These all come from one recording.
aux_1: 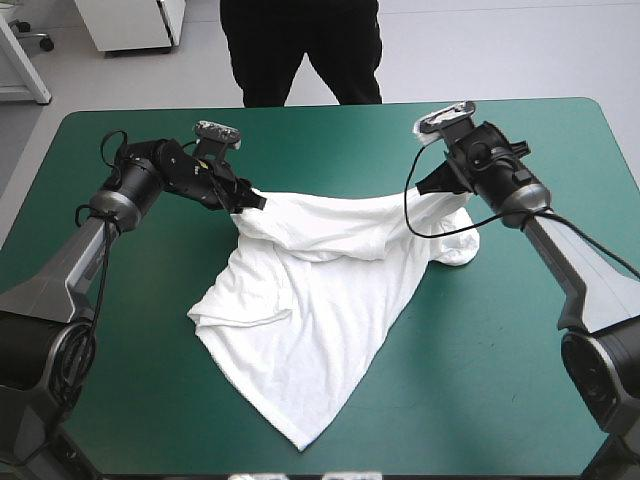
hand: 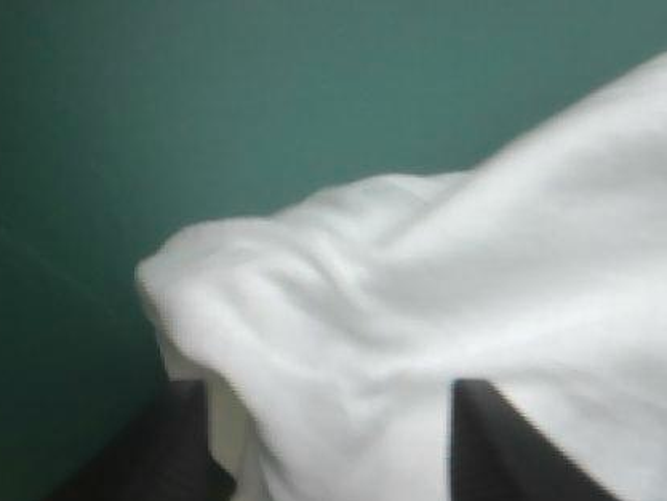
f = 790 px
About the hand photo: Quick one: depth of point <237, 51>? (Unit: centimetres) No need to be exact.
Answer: 24 centimeters.
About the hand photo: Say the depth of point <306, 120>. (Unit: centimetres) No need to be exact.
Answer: 23 centimeters.
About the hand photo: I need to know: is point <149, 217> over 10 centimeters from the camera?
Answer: Yes.
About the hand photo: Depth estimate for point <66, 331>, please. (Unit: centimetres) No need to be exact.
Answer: 22 centimeters.
